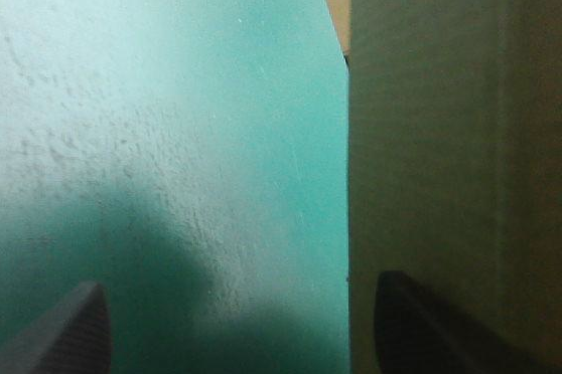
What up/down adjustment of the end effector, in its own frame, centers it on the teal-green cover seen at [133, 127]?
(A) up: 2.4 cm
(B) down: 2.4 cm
(B) down: 2.4 cm
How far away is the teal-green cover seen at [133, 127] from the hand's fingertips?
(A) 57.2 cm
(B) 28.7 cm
(B) 28.7 cm
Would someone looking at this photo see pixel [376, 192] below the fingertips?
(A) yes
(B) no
(B) no
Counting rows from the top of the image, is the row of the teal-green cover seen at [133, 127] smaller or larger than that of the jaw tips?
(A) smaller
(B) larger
(A) smaller
